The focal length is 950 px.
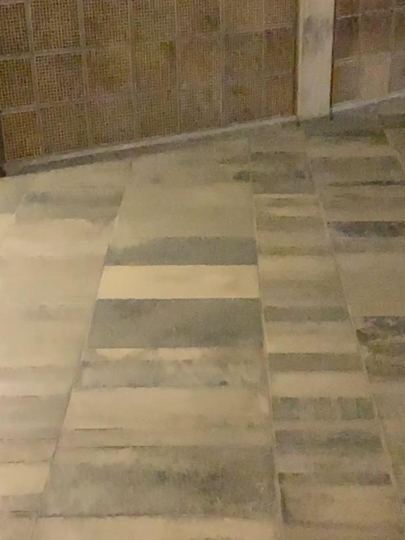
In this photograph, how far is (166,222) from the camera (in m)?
4.10

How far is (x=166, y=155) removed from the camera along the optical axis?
4.85 metres

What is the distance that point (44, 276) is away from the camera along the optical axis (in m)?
3.65

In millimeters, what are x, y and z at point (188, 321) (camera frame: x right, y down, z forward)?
(-47, 179, 3311)

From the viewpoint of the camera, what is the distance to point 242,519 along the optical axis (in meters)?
2.38

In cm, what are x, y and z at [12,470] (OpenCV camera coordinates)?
(-50, 53, 258)

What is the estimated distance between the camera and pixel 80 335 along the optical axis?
3239 mm

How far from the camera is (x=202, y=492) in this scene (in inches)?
97.4

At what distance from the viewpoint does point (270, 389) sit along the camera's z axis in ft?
9.55

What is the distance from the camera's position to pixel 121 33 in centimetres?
470

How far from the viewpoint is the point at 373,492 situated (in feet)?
8.04

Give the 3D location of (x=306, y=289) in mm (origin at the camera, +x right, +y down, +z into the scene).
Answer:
(380, 74, 3498)
